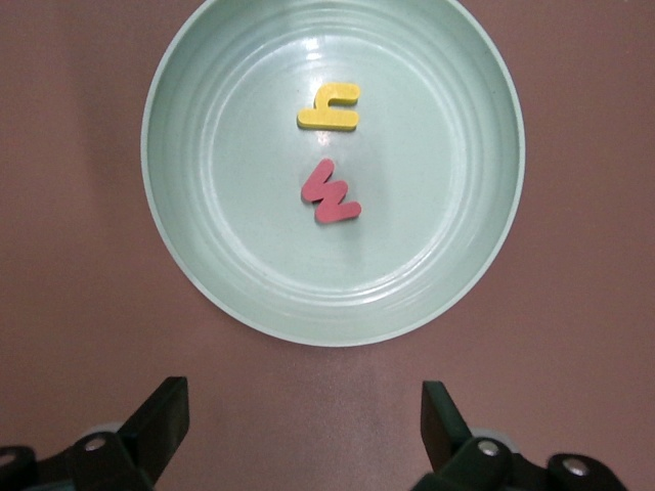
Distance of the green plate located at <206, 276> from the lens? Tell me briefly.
About 20.8 cm.
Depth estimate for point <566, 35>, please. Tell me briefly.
Point <566, 35> sits about 23.4 cm away.
